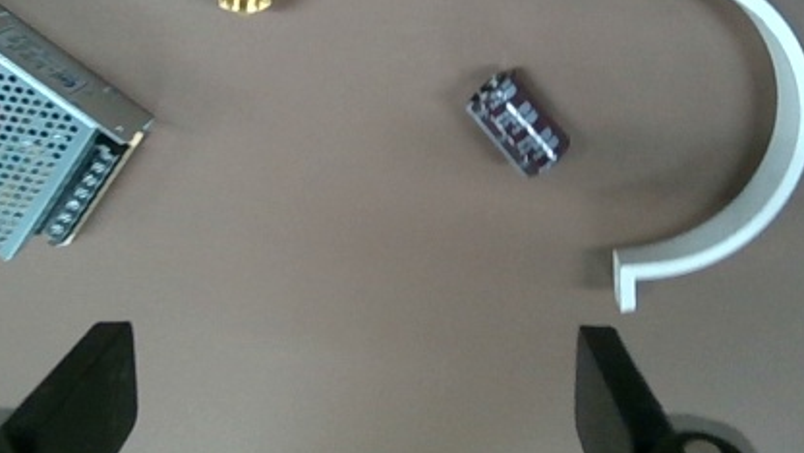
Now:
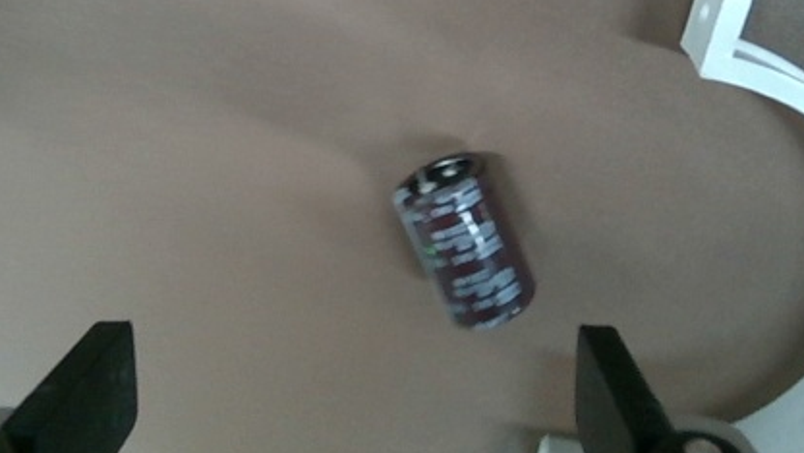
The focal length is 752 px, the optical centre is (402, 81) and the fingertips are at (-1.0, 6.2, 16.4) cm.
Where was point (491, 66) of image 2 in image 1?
[500, 13]
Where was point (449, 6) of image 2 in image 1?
out of view
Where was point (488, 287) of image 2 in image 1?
[538, 142]
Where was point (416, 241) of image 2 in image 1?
[486, 129]
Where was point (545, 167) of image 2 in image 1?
[552, 66]
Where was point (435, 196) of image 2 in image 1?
[489, 97]
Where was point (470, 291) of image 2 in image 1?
[528, 148]
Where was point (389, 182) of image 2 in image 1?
[462, 104]
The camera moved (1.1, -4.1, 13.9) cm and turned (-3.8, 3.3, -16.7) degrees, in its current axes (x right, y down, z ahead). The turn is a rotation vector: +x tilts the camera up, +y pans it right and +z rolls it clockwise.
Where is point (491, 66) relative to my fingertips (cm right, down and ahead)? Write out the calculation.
In image 1: (500, 13)
Lens distortion: small
Without the rotation = (500, 13) rotated by (3.8, -3.3, 16.7) degrees = (480, -11)
Disparity in y = -11 − 66 = -77 px
Pixels from centre = -11 − 81 = -92 px
Depth = (focal length × move down − pixels from centre × move ahead) ÷ disparity = (752 × (-4.1) − (-92) × 13.9) ÷ (-77) = (-3083.2 − (-1278.8)) ÷ (-77) = -1804.4 ÷ (-77) = 23.4 cm
Right of the camera = (x − centre x) × depth ÷ focal length = (491 − 402) × 23.4 ÷ 752 = 2.8 cm
Down from the camera = (y − centre y) × depth ÷ focal length = (66 − 81) × 23.4 ÷ 752 = -0.5 cm
From the fingertips = (right, down, depth) − fingertips = (2.8, -0.5, 23.4) − (-1.0, 6.2, 16.4) = (3.8, -6.7, 7.0) cm
Is that point where the fingertips would close? no
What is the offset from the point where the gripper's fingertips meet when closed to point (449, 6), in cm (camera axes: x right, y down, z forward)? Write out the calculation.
In image 1: out of view, so can't triangulate
Estimated depth ≈ 22.6 cm
Right of the camera = (x − centre x) × depth ÷ focal length = (449 − 402) × 22.6 ÷ 752 = 1.4 cm
Down from the camera = (y − centre y) × depth ÷ focal length = (6 − 81) × 22.6 ÷ 752 = -2.3 cm
From the fingertips = (right, down, depth) − fingertips = (1.4, -2.3, 22.6) − (-1.0, 6.2, 16.4) = (2.4, -8.5, 6.2) cm
Is that point where the fingertips would close? no
